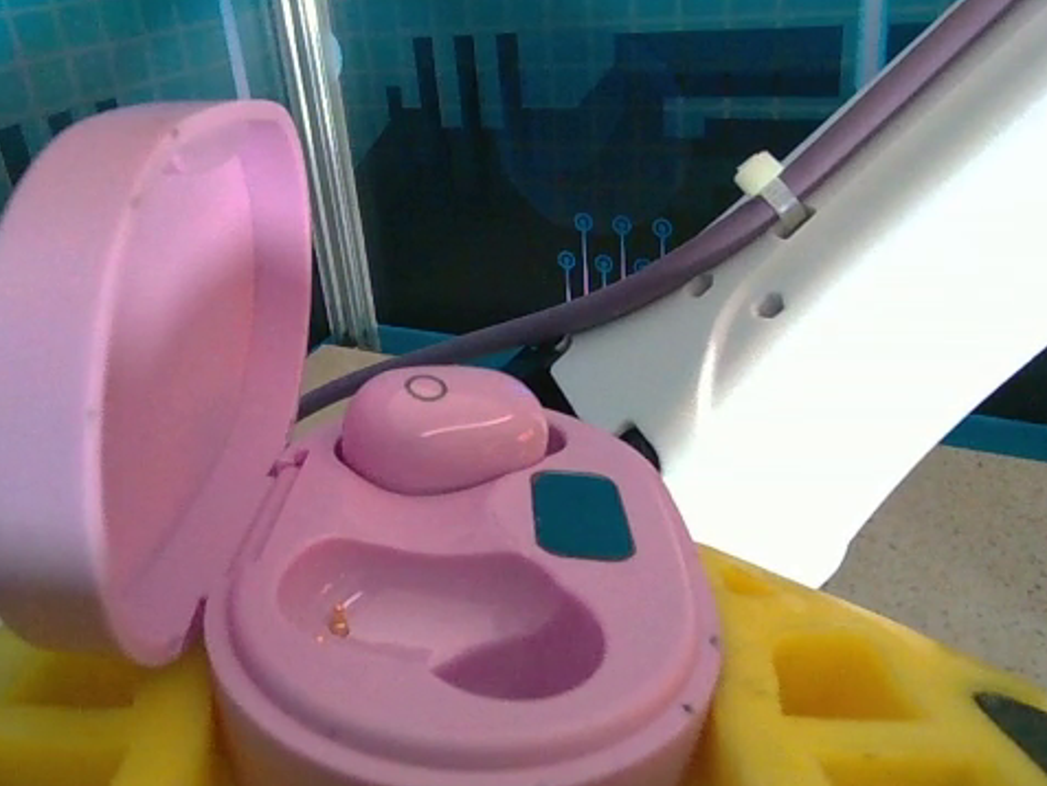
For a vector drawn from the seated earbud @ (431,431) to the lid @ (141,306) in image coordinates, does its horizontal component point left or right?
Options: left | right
left

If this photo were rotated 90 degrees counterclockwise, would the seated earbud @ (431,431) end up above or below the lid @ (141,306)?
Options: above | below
above

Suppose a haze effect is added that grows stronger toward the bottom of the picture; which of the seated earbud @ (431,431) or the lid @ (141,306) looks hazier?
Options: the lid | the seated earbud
the seated earbud

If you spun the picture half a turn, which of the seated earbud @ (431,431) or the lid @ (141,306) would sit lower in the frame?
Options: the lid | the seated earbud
the lid

